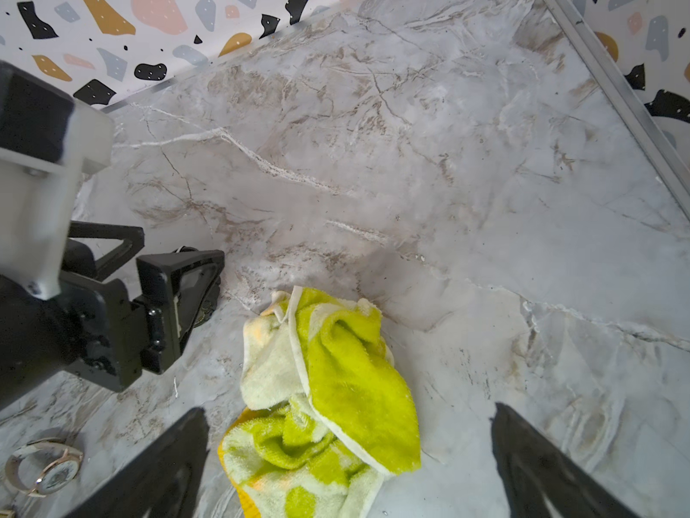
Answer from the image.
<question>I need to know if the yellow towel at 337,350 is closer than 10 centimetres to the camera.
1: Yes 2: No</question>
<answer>2</answer>
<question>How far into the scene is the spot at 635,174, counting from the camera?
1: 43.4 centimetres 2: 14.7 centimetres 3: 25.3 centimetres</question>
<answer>3</answer>
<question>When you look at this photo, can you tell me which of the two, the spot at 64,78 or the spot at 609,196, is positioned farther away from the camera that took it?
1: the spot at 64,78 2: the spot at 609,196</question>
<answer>1</answer>
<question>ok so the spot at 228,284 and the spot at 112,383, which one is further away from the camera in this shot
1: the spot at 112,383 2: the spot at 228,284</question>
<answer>2</answer>
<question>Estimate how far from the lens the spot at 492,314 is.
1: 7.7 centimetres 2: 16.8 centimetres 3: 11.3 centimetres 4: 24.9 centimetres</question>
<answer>4</answer>
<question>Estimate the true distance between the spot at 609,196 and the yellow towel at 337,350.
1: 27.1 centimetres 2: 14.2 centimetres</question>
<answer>1</answer>
